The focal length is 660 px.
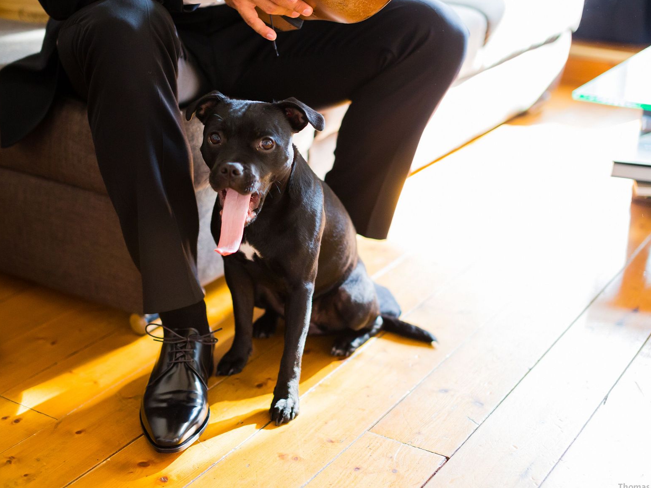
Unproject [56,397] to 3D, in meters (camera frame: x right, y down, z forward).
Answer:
(-0.58, 0.33, 1.40)

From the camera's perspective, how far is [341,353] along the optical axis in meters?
1.60

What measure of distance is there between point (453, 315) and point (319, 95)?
2.23 feet

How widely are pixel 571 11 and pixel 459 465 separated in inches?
105

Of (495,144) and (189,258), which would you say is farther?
(495,144)

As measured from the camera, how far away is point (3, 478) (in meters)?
1.16

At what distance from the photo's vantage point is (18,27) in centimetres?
222

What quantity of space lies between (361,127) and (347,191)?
6.9 inches

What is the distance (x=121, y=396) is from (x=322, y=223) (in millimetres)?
573

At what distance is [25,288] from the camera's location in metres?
1.84

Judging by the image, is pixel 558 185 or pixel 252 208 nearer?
pixel 252 208

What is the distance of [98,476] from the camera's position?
1.19 meters

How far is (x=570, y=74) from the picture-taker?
11.9 feet

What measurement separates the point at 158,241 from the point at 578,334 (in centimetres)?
107

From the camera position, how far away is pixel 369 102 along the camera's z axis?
5.45 ft

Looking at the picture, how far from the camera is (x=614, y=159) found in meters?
2.42

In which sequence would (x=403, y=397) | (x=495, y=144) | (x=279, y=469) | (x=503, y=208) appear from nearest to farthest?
1. (x=279, y=469)
2. (x=403, y=397)
3. (x=503, y=208)
4. (x=495, y=144)

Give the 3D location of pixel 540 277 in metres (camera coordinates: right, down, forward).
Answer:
(0.64, 0.10, 2.00)

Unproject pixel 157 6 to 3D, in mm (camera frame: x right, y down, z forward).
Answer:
(-349, -492, 1364)

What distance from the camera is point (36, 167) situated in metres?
1.64

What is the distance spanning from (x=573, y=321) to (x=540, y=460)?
592 millimetres

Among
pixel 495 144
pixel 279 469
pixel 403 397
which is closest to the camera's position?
pixel 279 469

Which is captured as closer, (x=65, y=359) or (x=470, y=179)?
(x=65, y=359)
